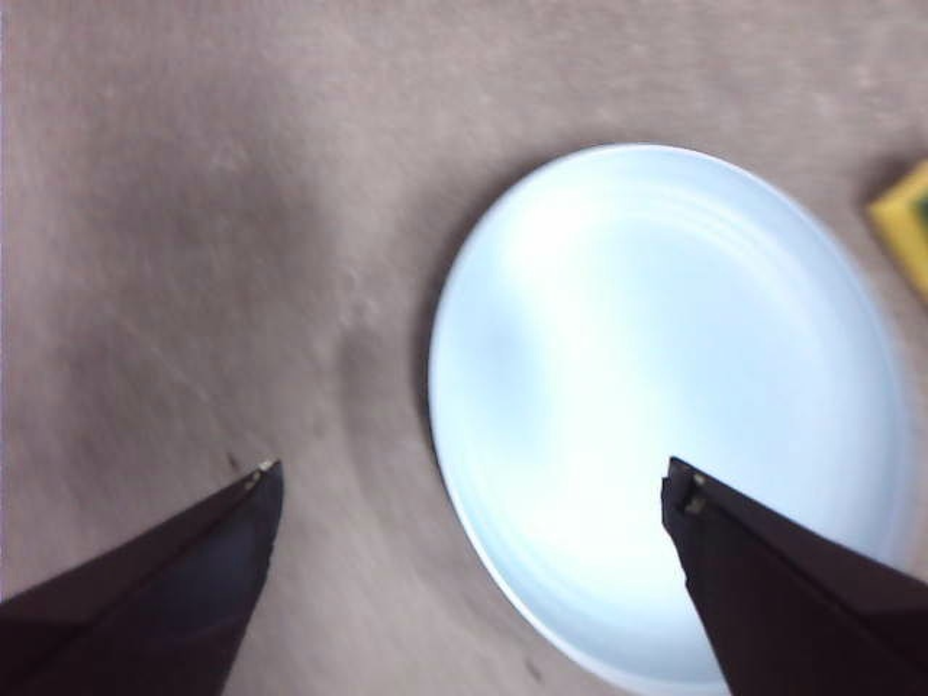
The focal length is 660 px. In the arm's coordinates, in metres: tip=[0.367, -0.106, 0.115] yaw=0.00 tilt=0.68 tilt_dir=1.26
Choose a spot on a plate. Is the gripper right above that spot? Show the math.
Plate: at (645, 308)
Where the gripper would land: (403, 509)
Gap right in the picture ≈ 0.097 m
Gap up in the picture ≈ 0.082 m
Picture right, in the arm's axes = (cos(yaw), sin(yaw)) = (cos(0.00), sin(0.00)) = (1.000, 0.000)
Picture up, in the arm's axes = (-sin(yaw), cos(yaw)) = (0.000, 1.000)
Move = gap right × picture right + gap up × picture up = 0.097 × (1.000, 0.000) + 0.082 × (0.000, 1.000) = (0.097, 0.082) m
Target = tip + move = (0.367, -0.106) + (0.097, 0.082) = (0.464, -0.024) m
Distance to move = √(0.097² + 0.082²) = 0.127 m
Lined up (within 0.02 m)? 0.127 ≥ 0.02, so no
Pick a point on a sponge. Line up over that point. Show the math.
Sponge: at (901, 210)
Where the gripper would land: (403, 509)
Gap right in the picture ≈ 0.234 m
Gap up in the picture ≈ 0.141 m
Picture right, in the arm's axes = (cos(yaw), sin(yaw)) = (cos(0.00), sin(0.00)) = (1.000, 0.000)
Picture up, in the arm's axes = (-sin(yaw), cos(yaw)) = (0.000, 1.000)
Move = gap right × picture right + gap up × picture up = 0.234 × (1.000, 0.000) + 0.141 × (0.000, 1.000) = (0.234, 0.141) m
Target = tip + move = (0.367, -0.106) + (0.234, 0.141) = (0.601, 0.035) m
Distance to move = √(0.234² + 0.141²) = 0.273 m
Lined up before the move (within 0.02 m)? 0.273 ≥ 0.02, so no
